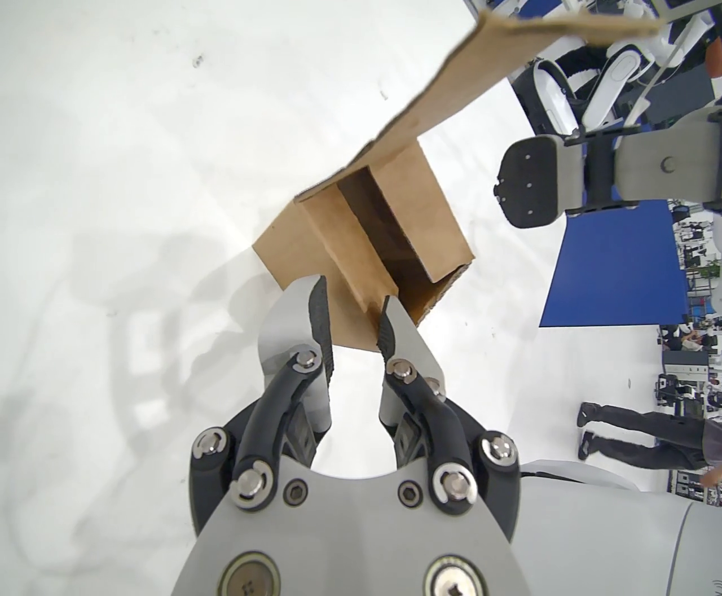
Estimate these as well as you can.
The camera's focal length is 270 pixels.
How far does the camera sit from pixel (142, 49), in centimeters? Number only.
14.1
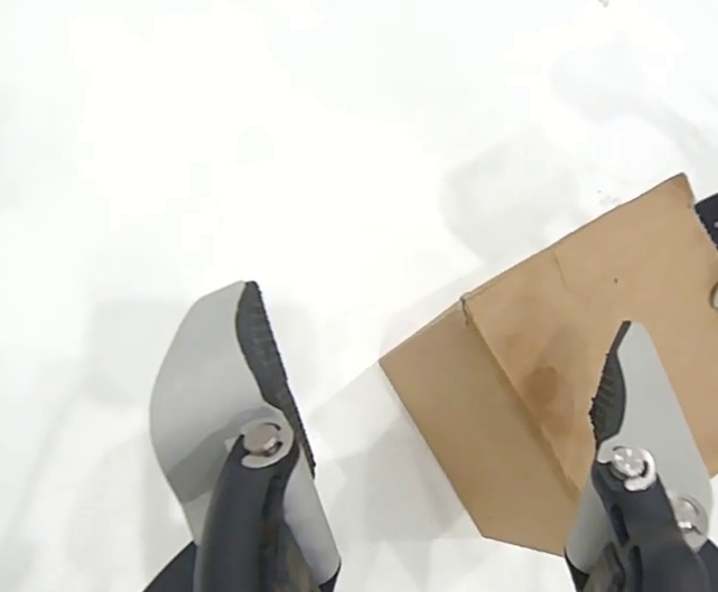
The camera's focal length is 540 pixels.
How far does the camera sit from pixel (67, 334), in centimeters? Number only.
18.5
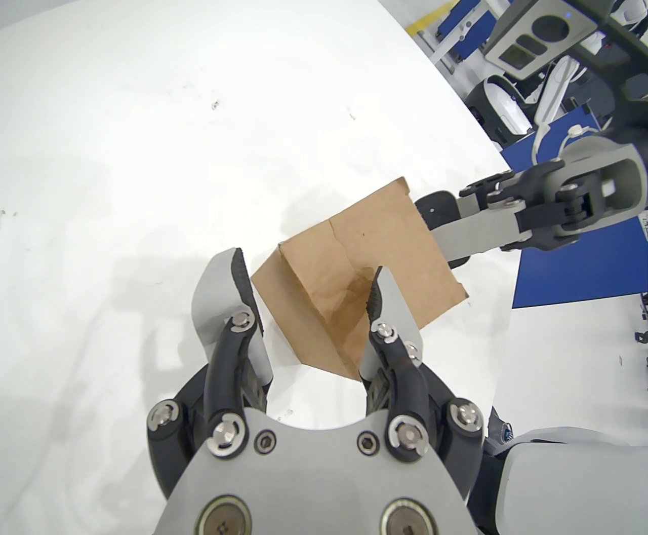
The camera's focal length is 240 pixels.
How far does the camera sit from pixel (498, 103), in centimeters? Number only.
178.2
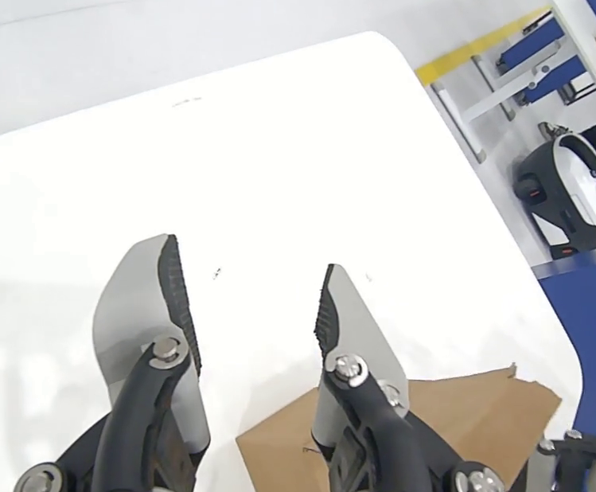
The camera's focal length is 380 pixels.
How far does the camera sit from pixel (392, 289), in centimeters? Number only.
39.3
